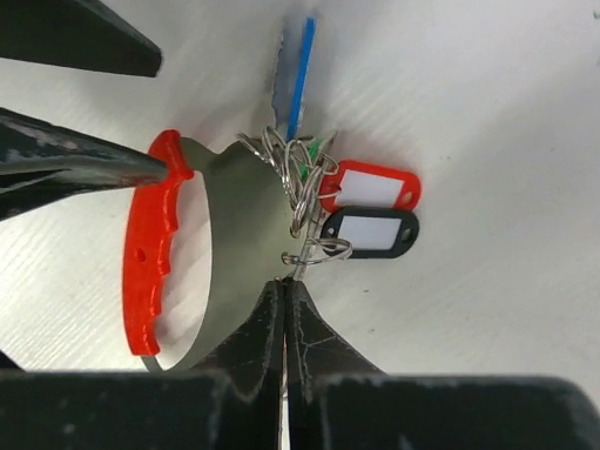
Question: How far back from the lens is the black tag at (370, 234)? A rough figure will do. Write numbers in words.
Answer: Seven inches.

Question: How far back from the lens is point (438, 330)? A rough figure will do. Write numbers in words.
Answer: Eight inches.

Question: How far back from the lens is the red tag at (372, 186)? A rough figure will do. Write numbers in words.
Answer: Seven inches.

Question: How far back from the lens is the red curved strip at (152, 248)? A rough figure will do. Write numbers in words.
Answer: Eight inches.

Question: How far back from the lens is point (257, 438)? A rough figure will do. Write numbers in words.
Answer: Two inches.

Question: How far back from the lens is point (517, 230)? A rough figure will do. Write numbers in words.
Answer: Eight inches.

